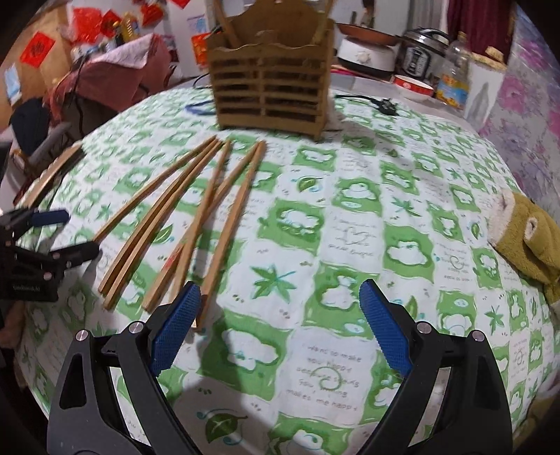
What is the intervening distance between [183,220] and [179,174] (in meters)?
0.07

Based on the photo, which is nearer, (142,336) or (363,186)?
(142,336)

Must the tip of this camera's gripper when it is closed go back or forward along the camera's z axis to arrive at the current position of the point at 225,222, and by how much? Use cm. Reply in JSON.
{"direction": "forward", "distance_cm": 3.3}

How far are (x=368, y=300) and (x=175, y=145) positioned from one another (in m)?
0.28

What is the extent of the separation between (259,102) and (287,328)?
0.24 meters

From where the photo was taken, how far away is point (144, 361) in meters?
0.05

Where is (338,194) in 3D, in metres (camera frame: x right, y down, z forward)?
(0.050, -0.026, 0.180)

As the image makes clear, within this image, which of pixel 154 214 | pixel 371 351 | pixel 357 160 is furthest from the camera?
pixel 357 160

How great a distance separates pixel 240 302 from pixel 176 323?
4.9cm

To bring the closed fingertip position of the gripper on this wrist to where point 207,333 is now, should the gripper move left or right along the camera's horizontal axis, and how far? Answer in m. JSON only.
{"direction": "left", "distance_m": 0.043}

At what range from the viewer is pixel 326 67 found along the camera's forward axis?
6.93 inches

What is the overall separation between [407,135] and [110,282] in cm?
39.9

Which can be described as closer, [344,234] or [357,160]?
[344,234]

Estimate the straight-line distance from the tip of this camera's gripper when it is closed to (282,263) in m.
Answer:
0.01

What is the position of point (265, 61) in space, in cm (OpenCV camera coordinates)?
(-1.7, -17.8, 18.7)

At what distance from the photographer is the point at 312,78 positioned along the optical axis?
0.19m

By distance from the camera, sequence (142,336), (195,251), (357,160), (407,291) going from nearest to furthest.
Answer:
(142,336)
(407,291)
(195,251)
(357,160)

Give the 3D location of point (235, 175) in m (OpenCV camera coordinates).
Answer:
(-0.043, -0.046, 0.198)

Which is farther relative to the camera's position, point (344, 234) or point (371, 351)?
point (344, 234)

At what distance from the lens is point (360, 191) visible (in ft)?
0.60

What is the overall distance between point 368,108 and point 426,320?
0.36m

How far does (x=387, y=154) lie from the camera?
22.4 cm

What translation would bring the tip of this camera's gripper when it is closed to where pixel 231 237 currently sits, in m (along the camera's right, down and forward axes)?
(-0.036, -0.027, 0.024)

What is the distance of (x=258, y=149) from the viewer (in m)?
0.22

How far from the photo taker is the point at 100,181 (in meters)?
0.20

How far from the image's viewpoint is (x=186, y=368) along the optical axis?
9.3cm

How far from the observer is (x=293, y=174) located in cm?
20.0
